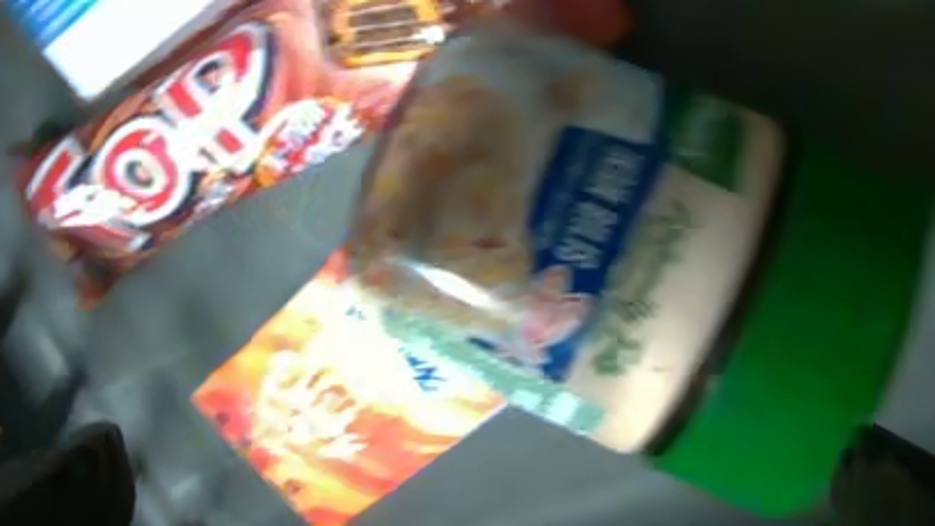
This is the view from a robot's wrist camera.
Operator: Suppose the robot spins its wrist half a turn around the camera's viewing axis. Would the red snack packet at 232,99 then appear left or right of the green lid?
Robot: right
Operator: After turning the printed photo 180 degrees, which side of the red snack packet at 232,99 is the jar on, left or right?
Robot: left
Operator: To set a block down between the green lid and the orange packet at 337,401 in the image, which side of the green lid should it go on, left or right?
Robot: left
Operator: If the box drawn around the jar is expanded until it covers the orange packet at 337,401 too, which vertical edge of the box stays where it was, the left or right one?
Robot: right
